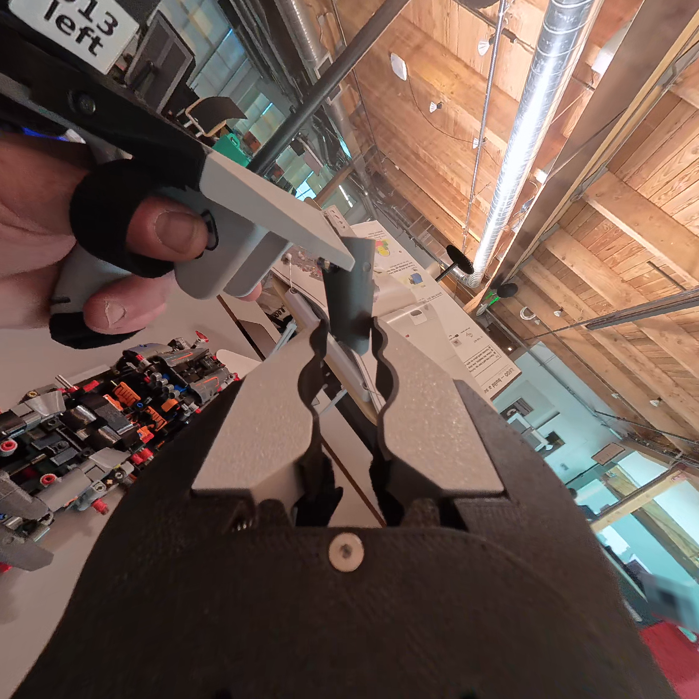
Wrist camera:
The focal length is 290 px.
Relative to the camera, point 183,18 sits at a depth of 4.669 m.
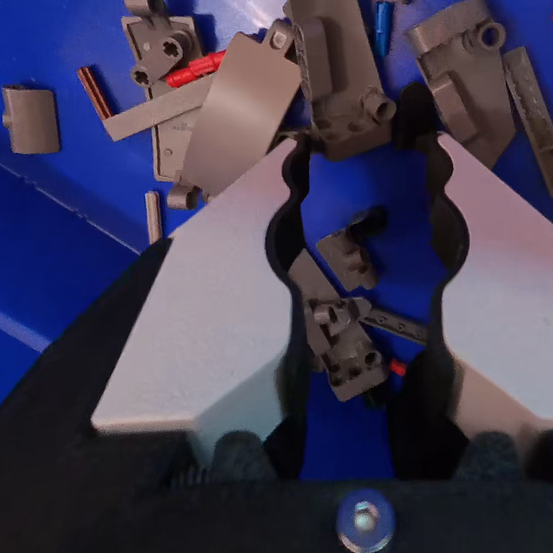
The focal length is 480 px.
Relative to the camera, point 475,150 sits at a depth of 0.136 m.
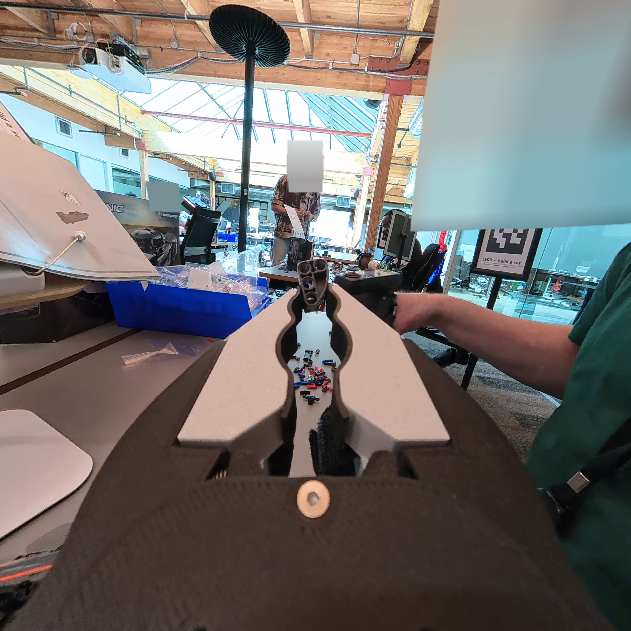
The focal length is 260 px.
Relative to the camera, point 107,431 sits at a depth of 0.287 m.
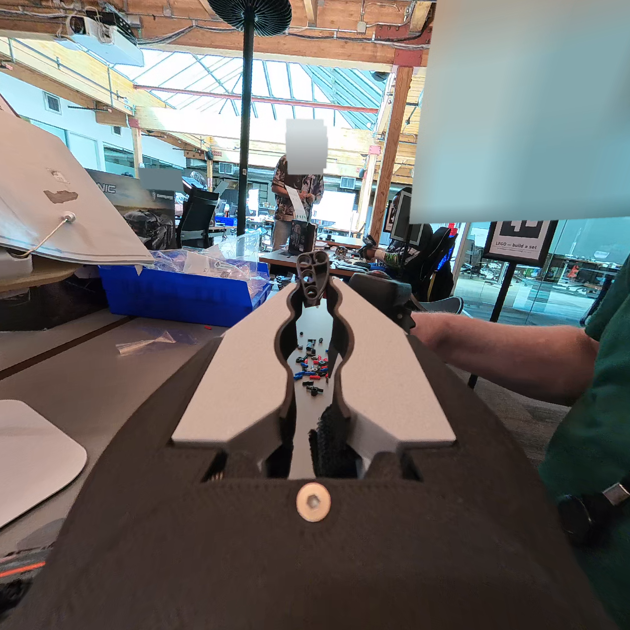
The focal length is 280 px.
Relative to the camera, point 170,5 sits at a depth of 3.474 m.
